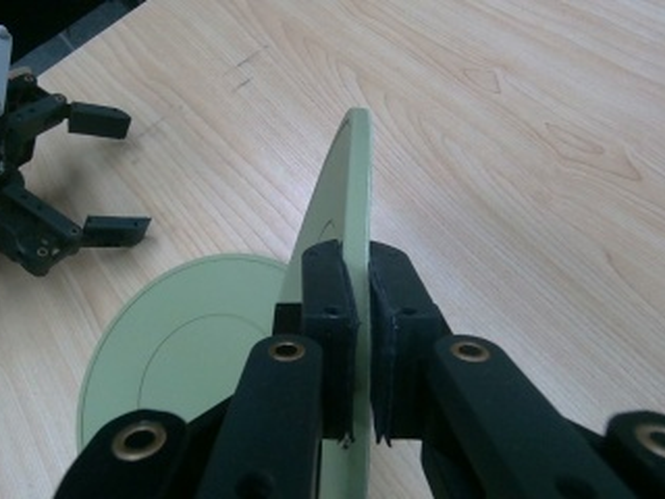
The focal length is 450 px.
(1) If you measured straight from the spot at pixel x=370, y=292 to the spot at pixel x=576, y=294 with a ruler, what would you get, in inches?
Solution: 7 inches
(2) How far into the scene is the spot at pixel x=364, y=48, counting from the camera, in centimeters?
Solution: 34 centimeters
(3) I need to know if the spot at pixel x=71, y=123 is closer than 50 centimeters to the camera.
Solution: yes
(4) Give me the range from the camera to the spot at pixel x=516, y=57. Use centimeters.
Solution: 31 centimeters
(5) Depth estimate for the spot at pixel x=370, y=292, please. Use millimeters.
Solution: 94 millimeters
